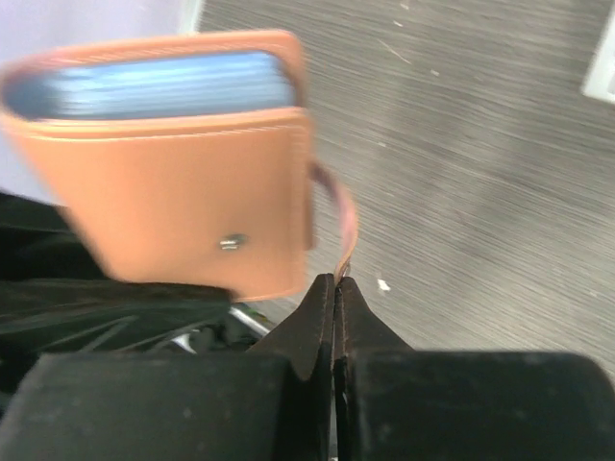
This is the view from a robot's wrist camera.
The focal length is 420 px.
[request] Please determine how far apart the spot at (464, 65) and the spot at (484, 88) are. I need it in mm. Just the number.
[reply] 25
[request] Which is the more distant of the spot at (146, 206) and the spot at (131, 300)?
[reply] spot at (131, 300)
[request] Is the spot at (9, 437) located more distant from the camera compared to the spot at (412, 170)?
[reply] no
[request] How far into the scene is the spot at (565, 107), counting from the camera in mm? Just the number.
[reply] 283
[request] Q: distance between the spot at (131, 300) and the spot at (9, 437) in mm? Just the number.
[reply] 123
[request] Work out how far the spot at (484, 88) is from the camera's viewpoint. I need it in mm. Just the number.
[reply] 313
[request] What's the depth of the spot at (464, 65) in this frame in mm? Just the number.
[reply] 321
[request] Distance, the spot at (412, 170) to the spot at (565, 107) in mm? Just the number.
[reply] 122
